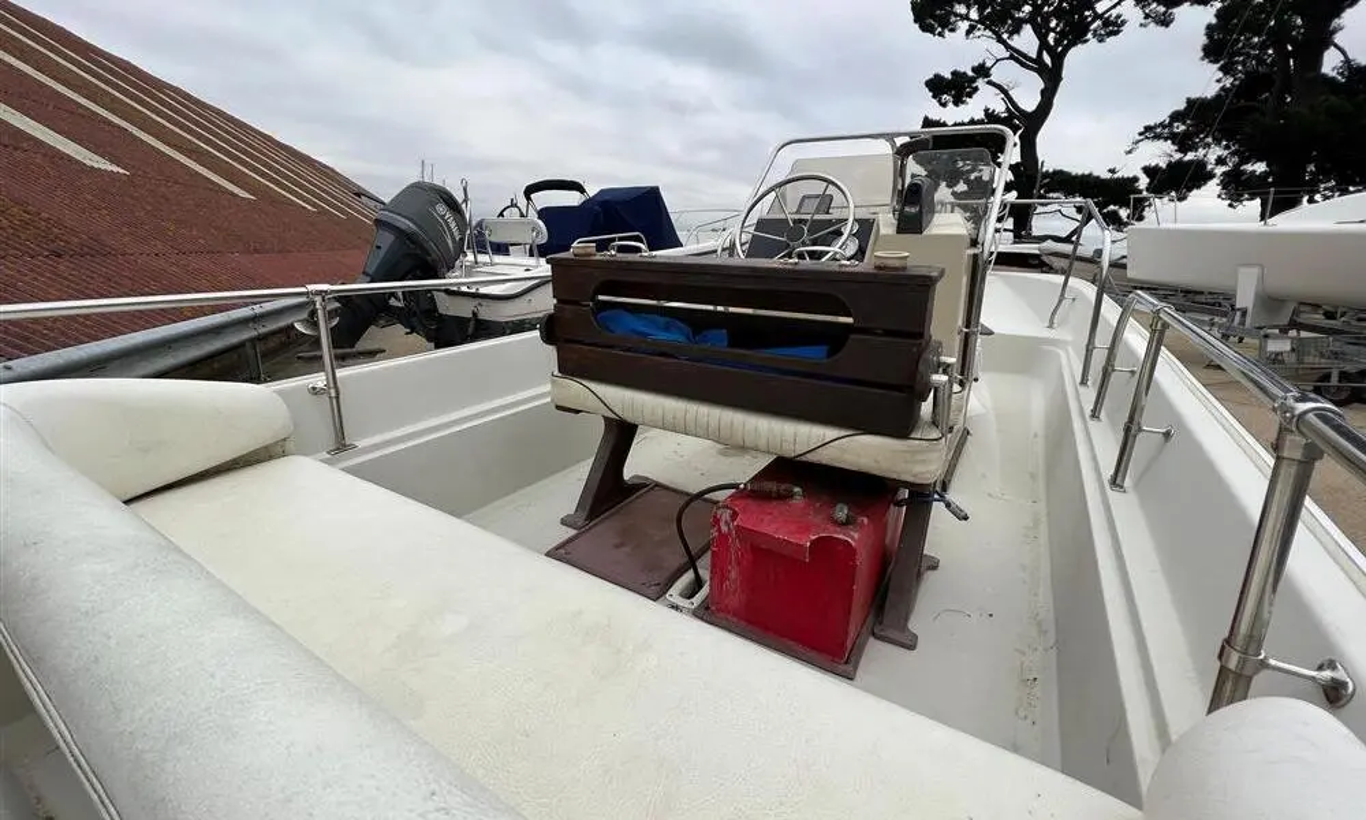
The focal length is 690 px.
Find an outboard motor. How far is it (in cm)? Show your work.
Position in the image: (406, 257)
Opposite edges: (354, 346), (444, 187)
Apparent span = sqrt((444 - 354)**2 + (346 - 187)**2) = 183 px
Real span ~ 73.1 cm
Depth = focal length * real span / apparent span = 690 * 73.1 / 183 = 275.6 cm
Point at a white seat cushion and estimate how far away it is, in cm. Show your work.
Position in the image: (768, 428)
Opposite edges: (551, 395), (948, 461)
Apparent span = sqrt((948 - 551)**2 + (461 - 395)**2) = 402 px
Real span ~ 90.8 cm
Depth = focal length * real span / apparent span = 690 * 90.8 / 402 = 155.9 cm
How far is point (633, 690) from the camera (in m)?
1.012
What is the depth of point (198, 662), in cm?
67.7
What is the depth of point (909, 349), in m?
1.388
